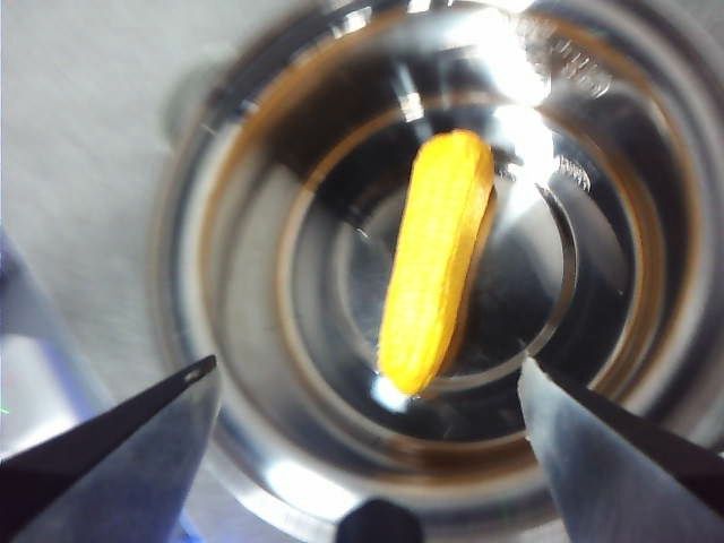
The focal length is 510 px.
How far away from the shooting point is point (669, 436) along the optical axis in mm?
92

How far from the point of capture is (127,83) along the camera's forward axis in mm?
448

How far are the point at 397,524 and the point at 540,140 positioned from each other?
188mm

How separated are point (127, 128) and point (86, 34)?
130 millimetres

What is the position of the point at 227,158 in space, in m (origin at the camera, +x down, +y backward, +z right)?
(-0.051, -0.235, -0.066)

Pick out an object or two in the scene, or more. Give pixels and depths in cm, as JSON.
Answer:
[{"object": "steamer", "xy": [225, 283], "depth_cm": 24.1}, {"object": "corn", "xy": [436, 261], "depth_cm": 23.8}]

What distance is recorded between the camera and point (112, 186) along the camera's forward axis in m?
0.422

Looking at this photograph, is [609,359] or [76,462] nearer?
[76,462]

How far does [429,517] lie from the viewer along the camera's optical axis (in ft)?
0.558

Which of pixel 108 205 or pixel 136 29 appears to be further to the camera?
pixel 136 29

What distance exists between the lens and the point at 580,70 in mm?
215

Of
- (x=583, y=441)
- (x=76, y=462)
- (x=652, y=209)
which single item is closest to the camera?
(x=76, y=462)

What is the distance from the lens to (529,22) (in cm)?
21.5

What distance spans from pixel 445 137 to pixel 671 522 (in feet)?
0.670

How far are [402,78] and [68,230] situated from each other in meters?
0.320

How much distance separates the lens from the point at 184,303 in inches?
8.75

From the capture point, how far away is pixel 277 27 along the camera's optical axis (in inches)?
9.47

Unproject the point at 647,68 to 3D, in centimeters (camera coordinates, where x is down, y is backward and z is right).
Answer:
(-7.6, -19.3, 10.4)
